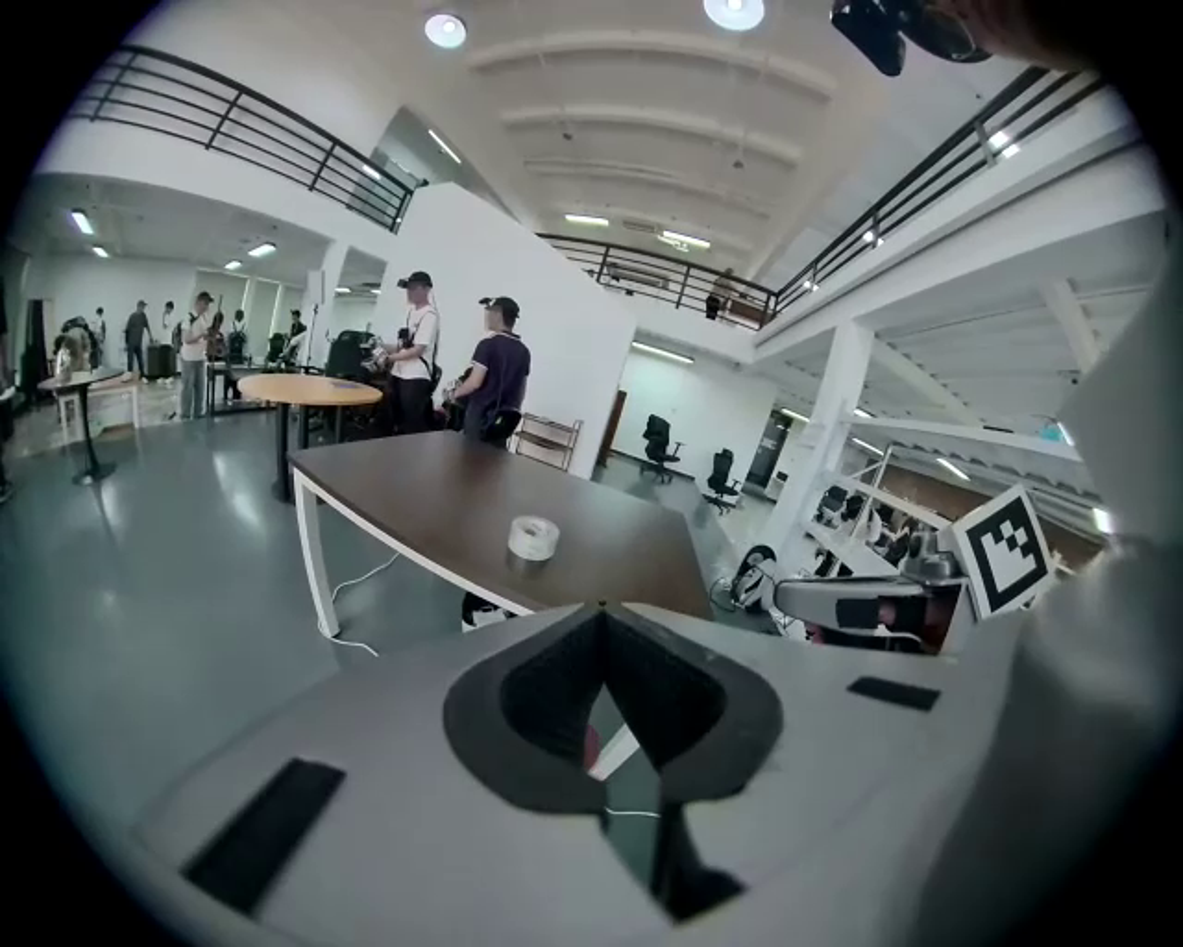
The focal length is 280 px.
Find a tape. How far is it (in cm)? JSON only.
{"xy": [533, 537], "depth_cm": 58.9}
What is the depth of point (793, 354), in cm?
312.8
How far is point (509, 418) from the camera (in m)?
1.887
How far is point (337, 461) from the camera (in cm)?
64.6
